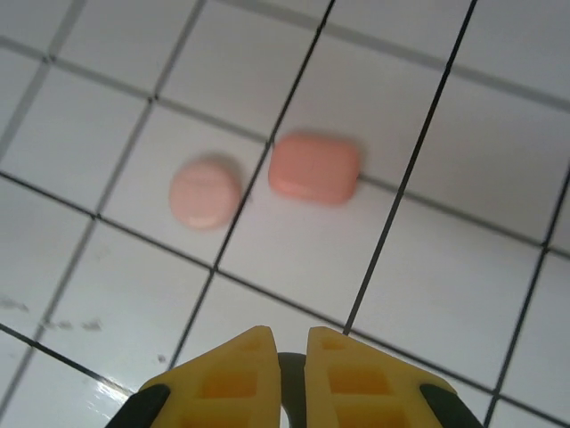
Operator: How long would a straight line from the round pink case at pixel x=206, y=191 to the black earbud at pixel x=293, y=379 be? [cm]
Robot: 17 centimeters
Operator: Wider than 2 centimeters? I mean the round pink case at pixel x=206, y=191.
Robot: yes
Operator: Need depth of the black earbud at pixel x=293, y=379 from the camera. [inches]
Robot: 4 inches
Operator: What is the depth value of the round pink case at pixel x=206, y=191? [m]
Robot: 0.24 meters
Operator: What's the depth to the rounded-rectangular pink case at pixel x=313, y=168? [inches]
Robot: 9 inches
